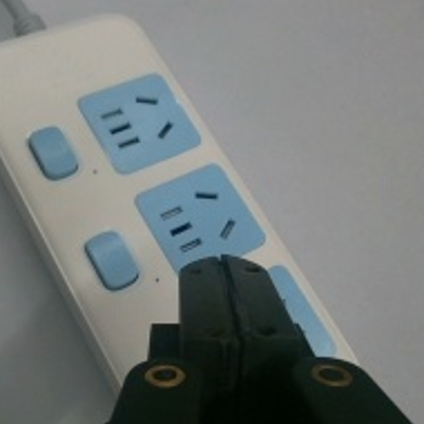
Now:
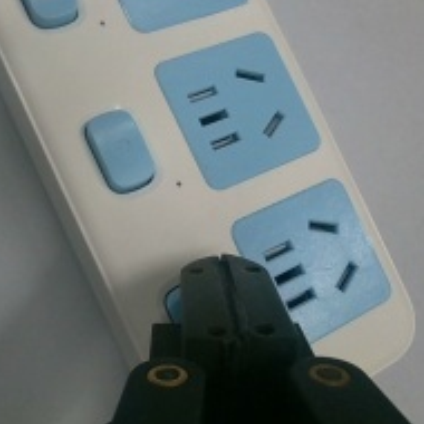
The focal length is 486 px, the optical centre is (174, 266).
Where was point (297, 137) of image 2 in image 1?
[247, 236]
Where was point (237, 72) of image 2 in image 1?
[197, 194]
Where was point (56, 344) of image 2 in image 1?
[74, 415]
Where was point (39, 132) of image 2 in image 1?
[52, 252]
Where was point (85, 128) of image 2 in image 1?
[86, 246]
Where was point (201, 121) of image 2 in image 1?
[172, 232]
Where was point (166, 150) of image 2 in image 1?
[146, 256]
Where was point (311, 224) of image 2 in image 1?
hidden
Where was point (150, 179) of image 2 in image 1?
[135, 278]
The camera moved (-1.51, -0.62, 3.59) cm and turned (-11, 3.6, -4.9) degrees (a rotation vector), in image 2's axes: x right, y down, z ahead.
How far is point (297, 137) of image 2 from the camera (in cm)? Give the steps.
Same point in image 1: (247, 236)
Lens distortion: small
Without the rotation = (247, 236) rotated by (11, -3.6, 4.9) degrees = (224, 146)
Shift in x = 224 − 297 = -73 px
Pixels from centre = 224 − 174 = 50 px
Depth = (focal length × move right − pixels from centre × move ahead) / shift = (486 × (-1.51) − 50 × 3.59) / (-73) = (-733.86 − 179.5) / (-73) = -913.36 / (-73) = 12.5 cm
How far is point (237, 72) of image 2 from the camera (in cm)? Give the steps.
Same point in image 1: (197, 194)
Lens distortion: small
Without the rotation = (197, 194) rotated by (11, -3.6, 4.9) degrees = (177, 96)
Shift in x = 177 − 237 = -60 px
Pixels from centre = 177 − 174 = 3 px
Depth = (focal length × move right − pixels from centre × move ahead) / shift = (486 × (-1.51) − 3 × 3.59) / (-60) = (-733.86 − 10.77) / (-60) = -744.63 / (-60) = 12.4 cm
